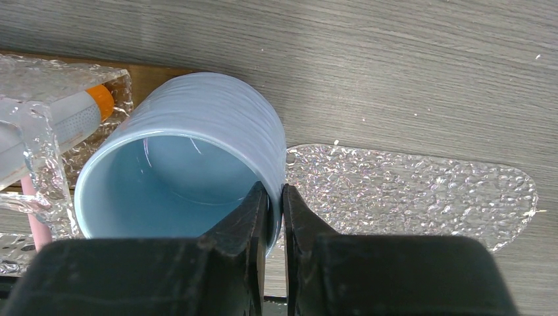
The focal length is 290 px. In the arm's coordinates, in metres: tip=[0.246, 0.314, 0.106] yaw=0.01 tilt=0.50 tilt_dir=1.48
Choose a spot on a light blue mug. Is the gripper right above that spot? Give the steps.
Light blue mug: pixel (171, 172)
Where the gripper would land: (270, 136)
Error right in the picture: about -0.064 m
Error up in the picture: about -0.004 m
Picture right, in the arm's axes = (cos(yaw), sin(yaw)) = (cos(0.01), sin(0.01)) = (1.000, 0.010)
Picture up, in the arm's axes = (-sin(yaw), cos(yaw)) = (-0.010, 1.000)
Move = error right * picture right + error up * picture up = -0.064 * (1.000, 0.010) + (-0.004) * (-0.010, 1.000) = (-0.064, -0.005) m
New position = tip + move = (0.246, 0.314) + (-0.064, -0.005) = (0.182, 0.309) m
Distance to move = sqrt((-0.064)^2 + (-0.005)^2) = 0.064 m
Lined up (within 0.02 m)? 0.064 >= 0.02, so no
